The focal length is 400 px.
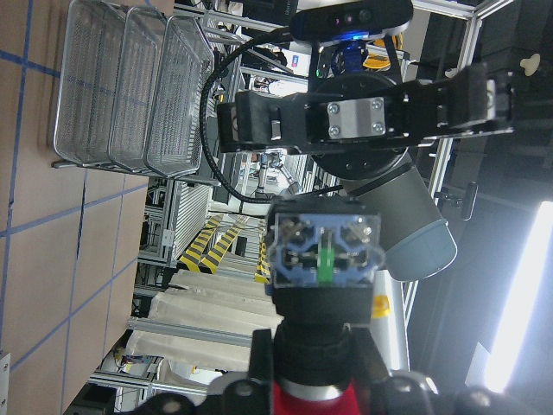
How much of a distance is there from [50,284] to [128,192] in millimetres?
406

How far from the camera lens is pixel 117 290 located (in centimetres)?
116.4

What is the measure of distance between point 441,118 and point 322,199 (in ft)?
0.30

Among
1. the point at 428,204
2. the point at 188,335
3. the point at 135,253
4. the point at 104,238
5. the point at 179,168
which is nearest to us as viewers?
the point at 428,204

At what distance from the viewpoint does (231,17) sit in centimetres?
171.0

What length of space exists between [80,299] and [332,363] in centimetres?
90.9

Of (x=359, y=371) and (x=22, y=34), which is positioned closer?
(x=359, y=371)

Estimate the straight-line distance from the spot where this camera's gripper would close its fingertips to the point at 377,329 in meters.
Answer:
0.39

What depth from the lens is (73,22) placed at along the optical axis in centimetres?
61.6

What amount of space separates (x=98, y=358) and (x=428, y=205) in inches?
41.30

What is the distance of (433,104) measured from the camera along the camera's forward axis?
7.70 inches

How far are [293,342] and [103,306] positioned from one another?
1058mm

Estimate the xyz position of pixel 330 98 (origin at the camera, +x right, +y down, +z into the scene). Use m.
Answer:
(0.028, -0.060, 0.219)

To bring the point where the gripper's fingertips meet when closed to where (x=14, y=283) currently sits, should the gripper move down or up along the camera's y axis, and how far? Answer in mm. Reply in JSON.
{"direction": "down", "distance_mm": 57}

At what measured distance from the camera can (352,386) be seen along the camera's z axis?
140 mm

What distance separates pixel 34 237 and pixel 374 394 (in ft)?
2.25

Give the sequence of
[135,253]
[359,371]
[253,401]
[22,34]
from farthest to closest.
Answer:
[135,253]
[22,34]
[359,371]
[253,401]

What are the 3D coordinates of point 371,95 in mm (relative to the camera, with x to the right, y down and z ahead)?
(53, -64, 227)

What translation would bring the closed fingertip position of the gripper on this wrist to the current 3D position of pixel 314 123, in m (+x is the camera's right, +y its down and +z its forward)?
(0.007, -0.104, 0.057)

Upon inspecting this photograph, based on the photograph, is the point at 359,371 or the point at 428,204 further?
the point at 428,204

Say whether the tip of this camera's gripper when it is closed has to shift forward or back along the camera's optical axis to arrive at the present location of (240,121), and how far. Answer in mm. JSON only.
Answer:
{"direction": "forward", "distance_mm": 21}

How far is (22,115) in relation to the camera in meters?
0.56

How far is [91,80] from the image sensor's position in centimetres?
71.1

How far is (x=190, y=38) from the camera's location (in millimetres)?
724

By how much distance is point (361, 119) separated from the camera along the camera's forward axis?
209 millimetres

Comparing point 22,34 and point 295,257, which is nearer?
point 295,257

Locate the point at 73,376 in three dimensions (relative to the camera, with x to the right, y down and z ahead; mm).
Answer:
(-482, 393, 939)
